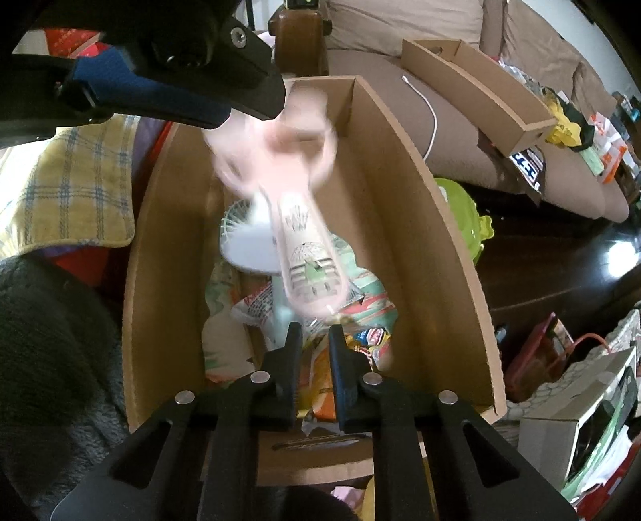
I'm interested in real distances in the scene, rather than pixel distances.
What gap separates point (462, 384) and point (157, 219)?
0.277 meters

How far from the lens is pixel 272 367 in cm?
8.5

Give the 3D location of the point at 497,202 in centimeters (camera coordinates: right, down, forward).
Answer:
(70.2, -24.2, 73.3)

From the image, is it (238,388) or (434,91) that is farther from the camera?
(434,91)

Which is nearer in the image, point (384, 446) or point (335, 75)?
point (384, 446)

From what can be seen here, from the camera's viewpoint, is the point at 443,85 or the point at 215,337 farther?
the point at 443,85

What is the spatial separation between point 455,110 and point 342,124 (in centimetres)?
29.5

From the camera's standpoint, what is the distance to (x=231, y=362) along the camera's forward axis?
0.214m

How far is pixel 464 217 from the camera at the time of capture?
38.4 centimetres

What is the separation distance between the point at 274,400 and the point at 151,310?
136mm

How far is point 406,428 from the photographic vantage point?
0.174ft

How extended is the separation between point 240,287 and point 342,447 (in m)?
0.175

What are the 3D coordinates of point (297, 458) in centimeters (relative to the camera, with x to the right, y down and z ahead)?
(-1.1, 11.5, 11.4)

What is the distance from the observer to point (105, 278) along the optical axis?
16.2cm

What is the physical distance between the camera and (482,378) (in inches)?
4.75

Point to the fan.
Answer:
(309, 249)

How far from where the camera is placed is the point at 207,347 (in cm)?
22.0

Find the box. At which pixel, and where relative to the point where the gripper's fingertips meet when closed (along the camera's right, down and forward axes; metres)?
[433, 225], offset (0.089, -0.068, 0.042)

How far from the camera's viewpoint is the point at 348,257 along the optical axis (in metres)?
0.255
